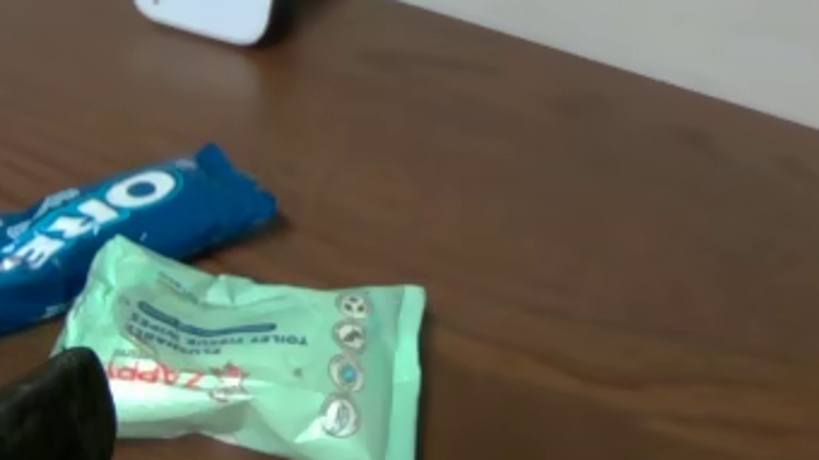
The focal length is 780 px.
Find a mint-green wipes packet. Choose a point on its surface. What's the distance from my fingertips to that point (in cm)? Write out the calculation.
Where the fingertips would meet: pixel (492, 414), depth ~ 9.5 cm
Mint-green wipes packet: pixel (263, 367), depth ~ 25.8 cm
Forward = object depth - fingertip depth = 25.8 - 9.5 = 16.3 cm
Right of the fingertips ~ -7.6 cm
Down from the fingertips ~ 4.5 cm
Total distance = sqrt(forward**2 + right**2 + down**2) = sqrt(16.3**2 + (-7.6)**2 + 4.5**2) = 18.5 cm
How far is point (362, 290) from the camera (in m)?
0.306
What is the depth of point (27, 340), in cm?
27.9
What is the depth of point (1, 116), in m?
0.383
